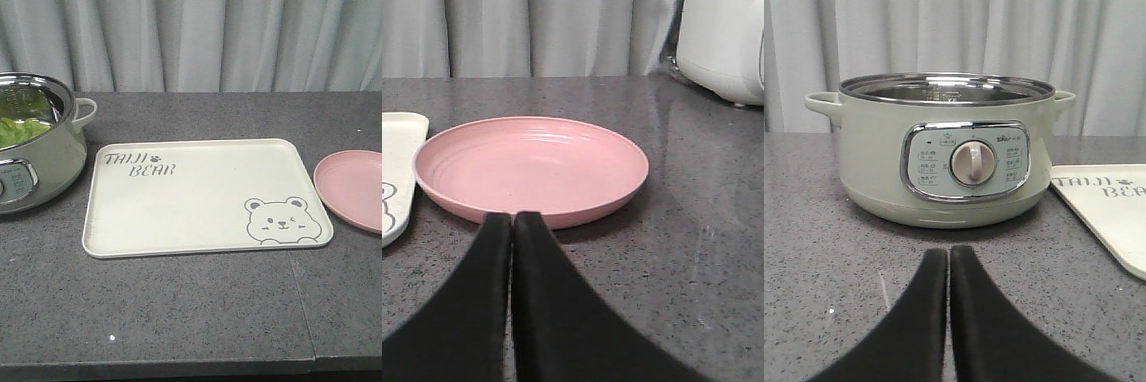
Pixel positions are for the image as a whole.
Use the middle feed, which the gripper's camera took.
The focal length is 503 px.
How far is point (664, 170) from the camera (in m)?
0.470
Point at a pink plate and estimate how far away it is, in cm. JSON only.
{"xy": [530, 165], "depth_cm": 46.4}
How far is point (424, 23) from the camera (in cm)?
76.4
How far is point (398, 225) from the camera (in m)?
0.347
